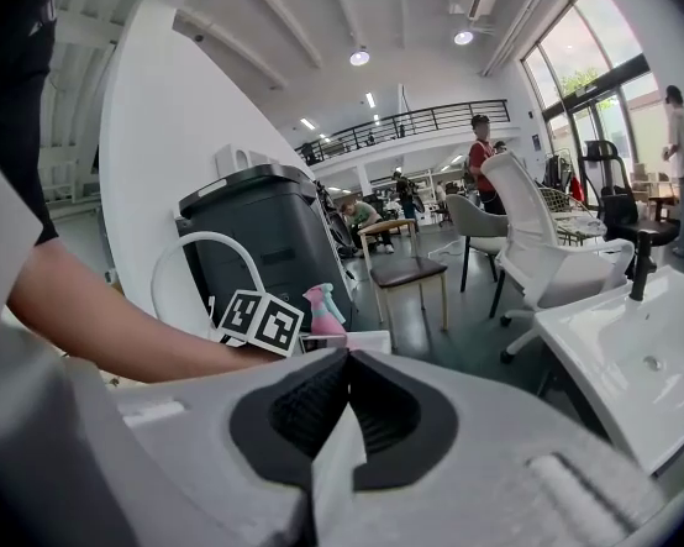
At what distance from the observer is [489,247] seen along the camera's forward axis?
997 millimetres

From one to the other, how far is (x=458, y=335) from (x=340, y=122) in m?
6.965

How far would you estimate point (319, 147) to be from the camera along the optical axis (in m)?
5.510

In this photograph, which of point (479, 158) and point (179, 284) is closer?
point (179, 284)

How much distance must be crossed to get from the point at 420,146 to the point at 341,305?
592.0 centimetres

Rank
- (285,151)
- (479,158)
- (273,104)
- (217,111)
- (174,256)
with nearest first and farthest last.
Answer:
1. (174,256)
2. (479,158)
3. (217,111)
4. (285,151)
5. (273,104)

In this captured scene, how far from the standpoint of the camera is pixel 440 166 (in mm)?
5471

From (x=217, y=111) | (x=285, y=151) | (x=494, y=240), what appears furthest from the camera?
(x=285, y=151)

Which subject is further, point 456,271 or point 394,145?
point 394,145

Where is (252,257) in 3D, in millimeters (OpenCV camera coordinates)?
(-337, -57, 663)

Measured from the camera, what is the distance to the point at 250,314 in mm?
186

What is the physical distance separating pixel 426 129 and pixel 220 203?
21.363 ft

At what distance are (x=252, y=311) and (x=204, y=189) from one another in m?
0.624

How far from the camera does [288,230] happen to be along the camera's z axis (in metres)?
0.653

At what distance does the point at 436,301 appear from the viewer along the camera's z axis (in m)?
1.411

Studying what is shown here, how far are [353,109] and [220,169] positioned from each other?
564.0cm

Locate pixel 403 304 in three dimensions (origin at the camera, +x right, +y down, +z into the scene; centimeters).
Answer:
(51.6, 26.5, 153.4)

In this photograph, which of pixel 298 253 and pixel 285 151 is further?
pixel 285 151

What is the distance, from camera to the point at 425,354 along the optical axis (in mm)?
937

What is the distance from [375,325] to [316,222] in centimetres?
92.1

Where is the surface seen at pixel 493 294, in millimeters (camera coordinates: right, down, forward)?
(1171, 181, 1216)

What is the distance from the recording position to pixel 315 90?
4430mm

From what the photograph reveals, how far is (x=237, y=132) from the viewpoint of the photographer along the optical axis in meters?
1.962
